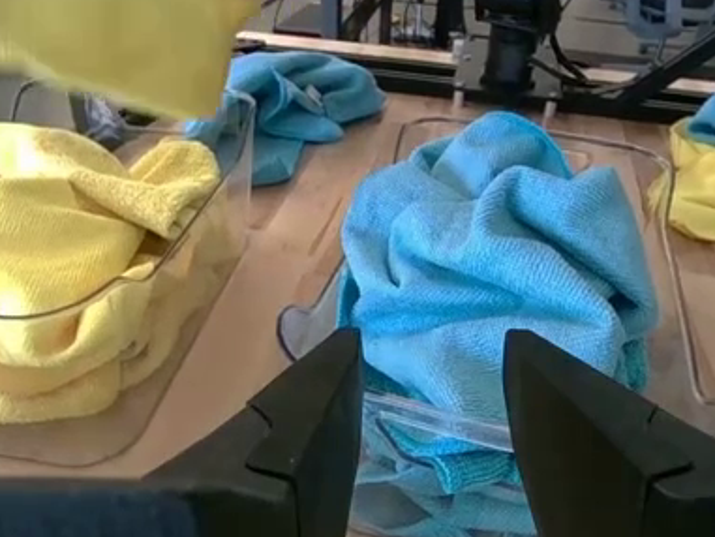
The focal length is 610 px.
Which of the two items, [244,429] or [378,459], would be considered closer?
[244,429]

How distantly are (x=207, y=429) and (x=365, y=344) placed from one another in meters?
0.11

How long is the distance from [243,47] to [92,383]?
1.999ft

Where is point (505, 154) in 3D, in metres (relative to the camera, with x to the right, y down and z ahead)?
(0.082, -0.063, 0.331)

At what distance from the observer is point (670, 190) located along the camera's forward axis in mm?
533

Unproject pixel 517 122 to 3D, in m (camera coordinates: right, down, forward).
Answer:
(0.092, -0.084, 0.345)

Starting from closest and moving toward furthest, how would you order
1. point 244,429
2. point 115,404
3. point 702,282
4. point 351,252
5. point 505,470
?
point 244,429
point 505,470
point 351,252
point 115,404
point 702,282

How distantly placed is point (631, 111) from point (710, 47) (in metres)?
0.10

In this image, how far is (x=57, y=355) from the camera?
0.901 feet

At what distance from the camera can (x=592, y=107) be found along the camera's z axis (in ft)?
2.29

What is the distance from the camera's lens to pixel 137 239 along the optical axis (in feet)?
1.11

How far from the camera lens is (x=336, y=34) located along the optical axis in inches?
69.45

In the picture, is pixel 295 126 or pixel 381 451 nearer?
pixel 381 451

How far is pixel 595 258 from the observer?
24.8 cm

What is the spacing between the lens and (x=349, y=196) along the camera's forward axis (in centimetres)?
53.2

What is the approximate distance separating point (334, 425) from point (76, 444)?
289mm

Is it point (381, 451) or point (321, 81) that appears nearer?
point (381, 451)

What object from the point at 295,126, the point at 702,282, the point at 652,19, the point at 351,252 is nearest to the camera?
the point at 351,252

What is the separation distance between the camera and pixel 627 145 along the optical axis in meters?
0.62

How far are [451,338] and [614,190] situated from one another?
10.2 centimetres

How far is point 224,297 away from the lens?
417 mm

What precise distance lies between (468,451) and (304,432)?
16.0 cm

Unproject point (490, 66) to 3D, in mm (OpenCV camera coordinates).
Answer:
(157, -237, 702)
